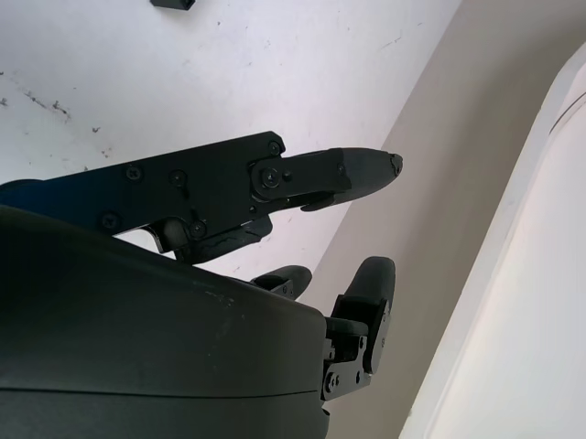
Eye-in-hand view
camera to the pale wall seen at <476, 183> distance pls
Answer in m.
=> 0.753
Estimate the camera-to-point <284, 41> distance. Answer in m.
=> 0.390
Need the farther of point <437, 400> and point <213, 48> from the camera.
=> point <437, 400>
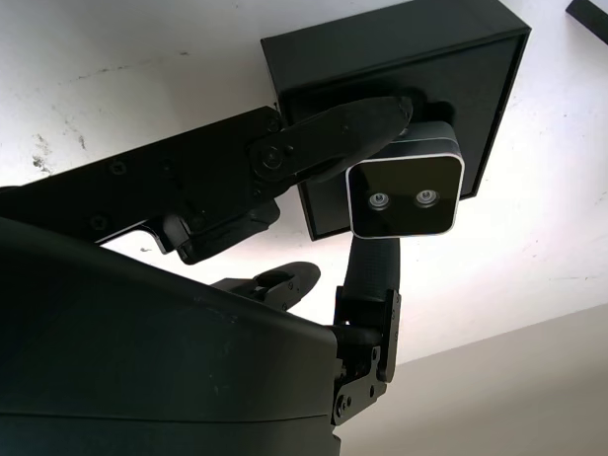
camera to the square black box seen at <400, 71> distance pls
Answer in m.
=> 0.122
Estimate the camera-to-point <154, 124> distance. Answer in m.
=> 0.160
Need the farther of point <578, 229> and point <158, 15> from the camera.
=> point <578, 229>
